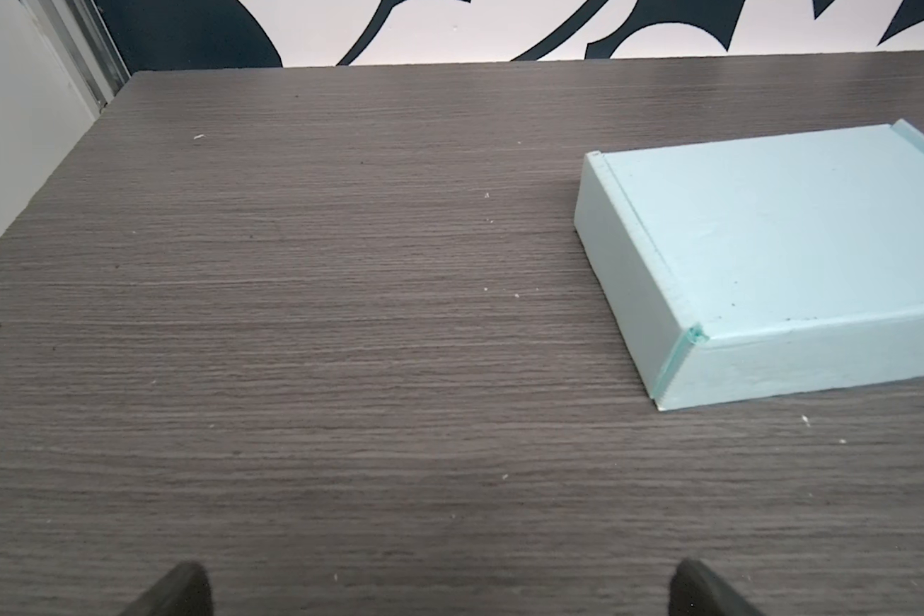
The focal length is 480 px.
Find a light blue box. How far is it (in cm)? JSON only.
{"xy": [824, 259], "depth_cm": 17.4}
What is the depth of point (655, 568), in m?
0.152
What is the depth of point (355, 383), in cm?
20.0
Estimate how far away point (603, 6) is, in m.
0.383
